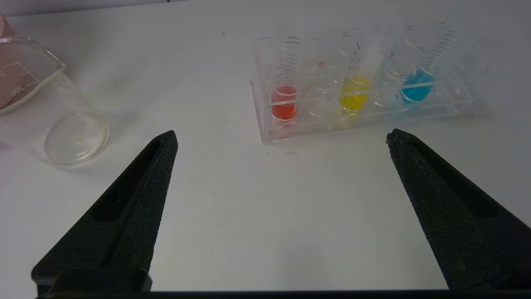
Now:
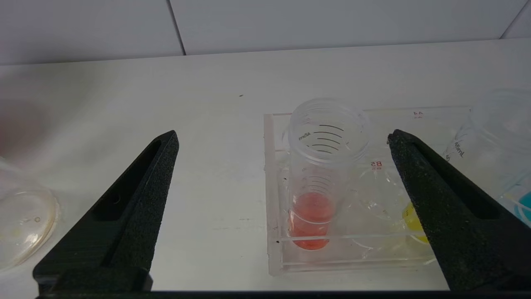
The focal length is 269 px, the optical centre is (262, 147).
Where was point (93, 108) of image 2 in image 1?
[105, 51]
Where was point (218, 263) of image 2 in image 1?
[229, 141]
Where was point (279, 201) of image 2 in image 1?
[263, 101]
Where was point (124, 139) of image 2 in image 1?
[140, 72]
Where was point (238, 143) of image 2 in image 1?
[228, 67]
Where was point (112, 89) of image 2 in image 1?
[116, 34]
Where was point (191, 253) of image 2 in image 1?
[210, 138]
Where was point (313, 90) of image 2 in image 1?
[279, 24]
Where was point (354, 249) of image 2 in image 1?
[313, 123]
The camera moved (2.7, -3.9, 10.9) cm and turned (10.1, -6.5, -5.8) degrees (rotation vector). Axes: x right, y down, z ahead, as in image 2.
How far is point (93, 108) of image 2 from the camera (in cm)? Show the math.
Match in image 1: (105, 51)
Lens distortion: small
Without the rotation = (105, 51) rotated by (-10.1, 6.5, 5.8) degrees = (157, 93)
Disparity in x = 157 - 93 = 64 px
Pixels from centre = 157 - 262 = -105 px
Depth = (focal length × move right - pixels from centre × move ahead) / disparity = (269 × 2.7 - (-105) × 10.9) / 64 = (726.3 - (-1144.5)) / 64 = 1870.8 / 64 = 29.2 cm
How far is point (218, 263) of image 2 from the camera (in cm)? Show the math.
Match in image 1: (229, 141)
Lens distortion: small
Without the rotation = (229, 141) rotated by (-10.1, 6.5, 5.8) degrees = (258, 187)
Disparity in y = 187 - 263 = -76 px
Pixels from centre = 187 - 147 = 40 px
Depth = (focal length × move down - pixels from centre × move ahead) / disparity = (269 × (-3.9) - 40 × 10.9) / (-76) = (-1049.1 - 436) / (-76) = -1485.1 / (-76) = 19.5 cm
